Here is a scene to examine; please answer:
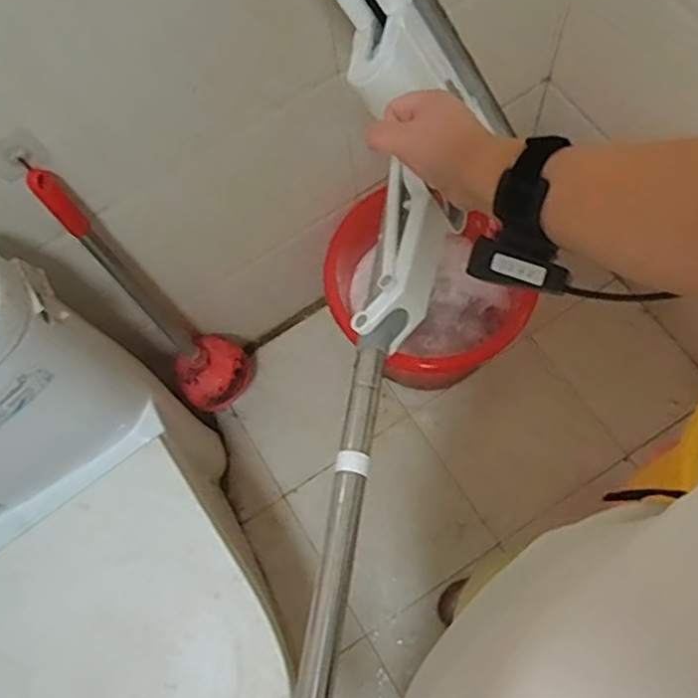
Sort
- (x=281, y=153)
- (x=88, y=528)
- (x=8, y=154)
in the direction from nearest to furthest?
(x=8, y=154)
(x=88, y=528)
(x=281, y=153)

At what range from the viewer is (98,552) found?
0.838 m

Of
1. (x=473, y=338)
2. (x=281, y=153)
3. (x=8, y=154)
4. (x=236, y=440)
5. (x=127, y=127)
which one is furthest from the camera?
(x=236, y=440)

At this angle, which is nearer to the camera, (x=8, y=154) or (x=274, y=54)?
(x=8, y=154)

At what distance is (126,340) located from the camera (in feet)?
3.421

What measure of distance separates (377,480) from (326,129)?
2.206 ft

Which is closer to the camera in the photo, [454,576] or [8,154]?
[8,154]

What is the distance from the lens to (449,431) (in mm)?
1326

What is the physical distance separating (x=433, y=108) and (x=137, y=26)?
14.55 inches

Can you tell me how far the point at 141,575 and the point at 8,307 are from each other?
40.1cm

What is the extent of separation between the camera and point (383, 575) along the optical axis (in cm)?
125.0

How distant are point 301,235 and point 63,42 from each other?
0.624 meters

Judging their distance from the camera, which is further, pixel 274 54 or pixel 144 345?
pixel 144 345

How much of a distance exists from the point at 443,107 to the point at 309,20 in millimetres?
399

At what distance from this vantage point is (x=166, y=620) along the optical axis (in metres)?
0.815

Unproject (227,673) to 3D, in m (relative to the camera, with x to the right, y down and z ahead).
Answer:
(-0.149, 0.396, 0.779)

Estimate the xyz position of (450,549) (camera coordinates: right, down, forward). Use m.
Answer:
(0.201, 0.395, 1.262)

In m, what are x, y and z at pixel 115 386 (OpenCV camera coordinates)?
(-0.319, 0.051, 0.878)

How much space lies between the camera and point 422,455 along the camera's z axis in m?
1.309

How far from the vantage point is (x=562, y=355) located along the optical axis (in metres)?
1.345

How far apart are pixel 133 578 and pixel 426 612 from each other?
0.635 metres

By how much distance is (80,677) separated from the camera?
2.562 feet

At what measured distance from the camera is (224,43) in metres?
0.746
